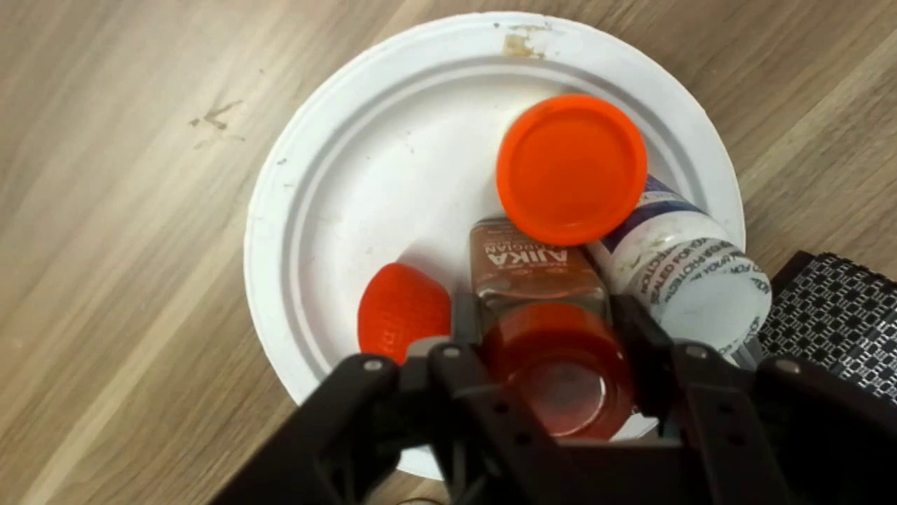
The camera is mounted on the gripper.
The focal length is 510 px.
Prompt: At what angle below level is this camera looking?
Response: about 71°

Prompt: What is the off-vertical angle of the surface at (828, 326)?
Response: about 1°

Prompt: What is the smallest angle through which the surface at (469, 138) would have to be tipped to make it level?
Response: about 2°

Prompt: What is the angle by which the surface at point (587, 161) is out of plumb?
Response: about 81°

